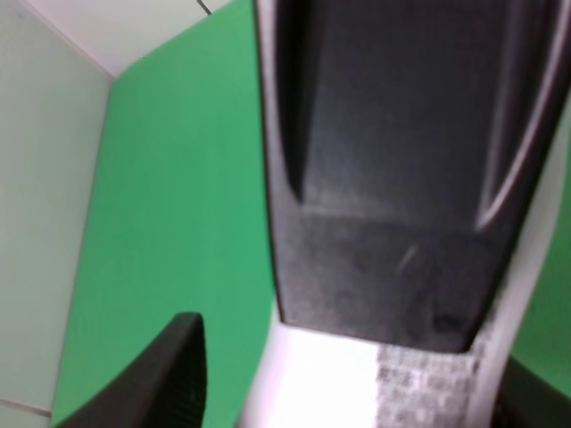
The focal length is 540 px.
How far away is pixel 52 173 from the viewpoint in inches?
22.59

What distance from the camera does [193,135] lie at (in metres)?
0.499

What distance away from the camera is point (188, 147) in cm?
49.8

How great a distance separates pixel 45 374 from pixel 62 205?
16.9 centimetres

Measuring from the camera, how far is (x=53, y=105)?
599 mm

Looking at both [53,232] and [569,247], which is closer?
[569,247]

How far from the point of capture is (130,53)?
65.0cm

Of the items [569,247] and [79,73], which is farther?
[79,73]

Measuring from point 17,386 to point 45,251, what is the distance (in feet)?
0.424

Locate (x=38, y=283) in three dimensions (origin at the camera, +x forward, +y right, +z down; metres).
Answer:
(0.534, -0.240, 0.070)

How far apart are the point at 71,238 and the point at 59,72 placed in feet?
0.640

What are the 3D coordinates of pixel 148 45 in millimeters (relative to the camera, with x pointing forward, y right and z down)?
(631, -157, -192)

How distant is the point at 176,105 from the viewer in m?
0.539

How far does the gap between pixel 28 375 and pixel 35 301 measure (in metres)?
0.068

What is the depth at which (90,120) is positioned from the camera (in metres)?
0.629

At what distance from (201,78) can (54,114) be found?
0.189 m

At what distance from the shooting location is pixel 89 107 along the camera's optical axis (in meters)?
0.633

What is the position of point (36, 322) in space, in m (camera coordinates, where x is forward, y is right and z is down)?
(0.523, -0.237, 0.106)

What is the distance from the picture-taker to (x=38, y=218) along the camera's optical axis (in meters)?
0.550

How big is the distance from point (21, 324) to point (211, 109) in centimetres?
26.8
